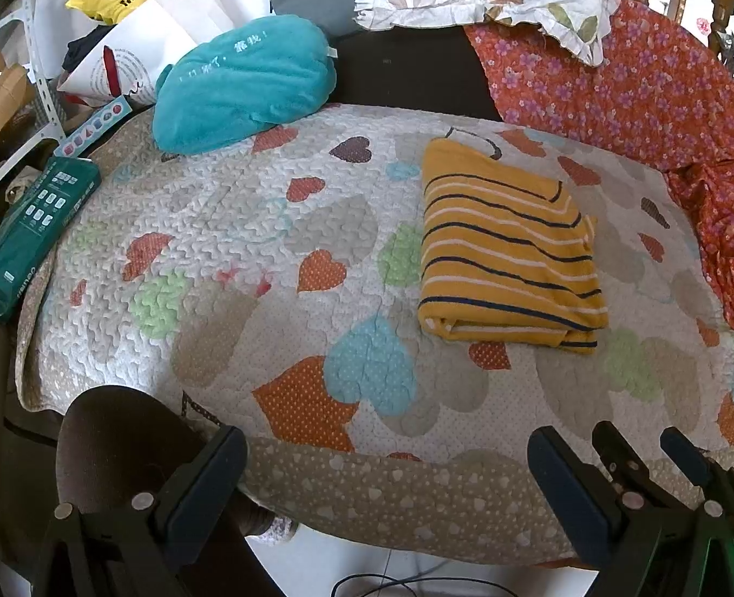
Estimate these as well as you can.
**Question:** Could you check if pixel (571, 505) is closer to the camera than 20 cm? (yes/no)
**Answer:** Yes

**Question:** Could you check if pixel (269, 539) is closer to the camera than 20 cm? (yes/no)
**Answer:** No

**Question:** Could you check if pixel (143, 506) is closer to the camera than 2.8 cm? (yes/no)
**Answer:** No

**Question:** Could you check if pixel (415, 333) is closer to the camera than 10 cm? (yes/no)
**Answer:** No

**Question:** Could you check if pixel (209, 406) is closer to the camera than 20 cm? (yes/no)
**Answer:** No

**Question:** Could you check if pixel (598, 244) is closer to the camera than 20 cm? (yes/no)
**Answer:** No

